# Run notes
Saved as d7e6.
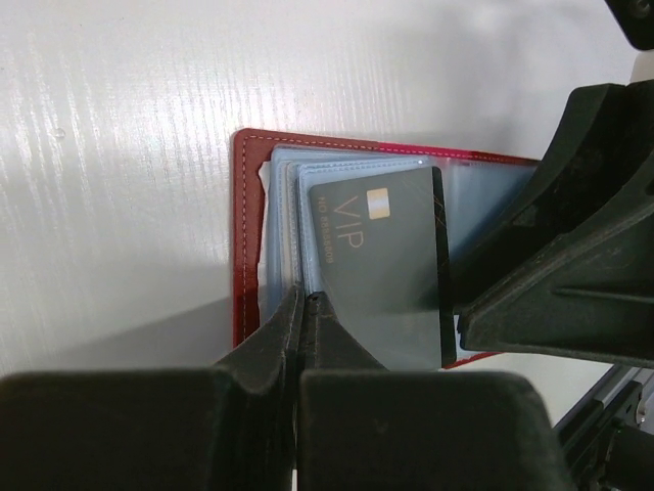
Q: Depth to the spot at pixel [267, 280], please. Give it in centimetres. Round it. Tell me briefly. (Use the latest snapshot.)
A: It's 15 cm away.
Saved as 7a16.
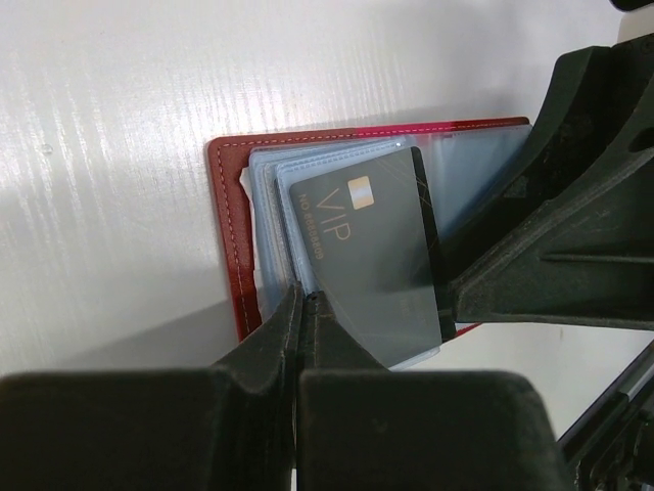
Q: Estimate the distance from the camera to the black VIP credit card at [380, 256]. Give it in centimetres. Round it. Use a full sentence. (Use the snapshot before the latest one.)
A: The black VIP credit card at [380, 256] sits about 15 cm away.
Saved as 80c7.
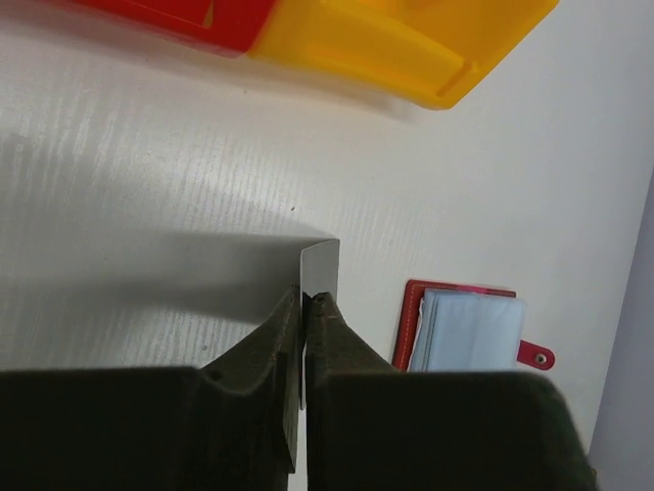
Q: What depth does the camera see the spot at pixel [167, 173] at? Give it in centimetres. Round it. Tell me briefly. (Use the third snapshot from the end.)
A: Approximately 13 cm.
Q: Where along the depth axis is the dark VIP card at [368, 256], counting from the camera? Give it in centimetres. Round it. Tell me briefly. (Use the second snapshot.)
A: It's 15 cm away.
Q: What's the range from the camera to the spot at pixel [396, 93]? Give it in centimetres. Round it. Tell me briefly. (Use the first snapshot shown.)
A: 19 cm from the camera.
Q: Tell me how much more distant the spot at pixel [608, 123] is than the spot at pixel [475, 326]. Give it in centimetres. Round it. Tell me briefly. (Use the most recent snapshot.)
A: By about 18 cm.
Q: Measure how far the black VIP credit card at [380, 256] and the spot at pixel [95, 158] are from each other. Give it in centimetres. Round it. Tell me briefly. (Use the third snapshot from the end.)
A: Estimated: 10 cm.
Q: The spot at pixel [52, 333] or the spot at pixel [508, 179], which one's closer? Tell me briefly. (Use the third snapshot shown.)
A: Closer: the spot at pixel [52, 333]
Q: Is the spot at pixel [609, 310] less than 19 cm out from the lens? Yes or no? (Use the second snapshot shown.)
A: Yes.
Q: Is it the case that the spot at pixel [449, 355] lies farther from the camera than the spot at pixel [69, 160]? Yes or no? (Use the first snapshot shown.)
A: Yes.
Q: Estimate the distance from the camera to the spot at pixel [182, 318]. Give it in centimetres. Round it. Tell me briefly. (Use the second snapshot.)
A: About 14 cm.
